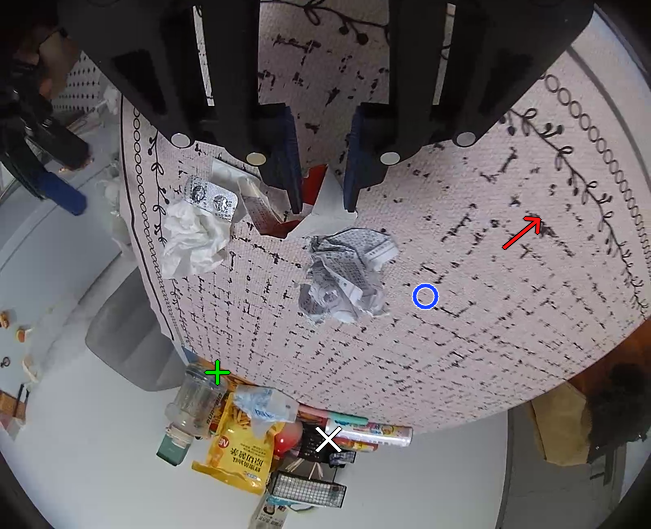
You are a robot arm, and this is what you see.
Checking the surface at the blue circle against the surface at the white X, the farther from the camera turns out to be the surface at the white X.
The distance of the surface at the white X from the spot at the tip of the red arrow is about sixty-four centimetres.
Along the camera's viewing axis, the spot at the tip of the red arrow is twelve centimetres out.
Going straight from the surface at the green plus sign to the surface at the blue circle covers fifty-four centimetres.
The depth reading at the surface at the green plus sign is fifty-four centimetres.
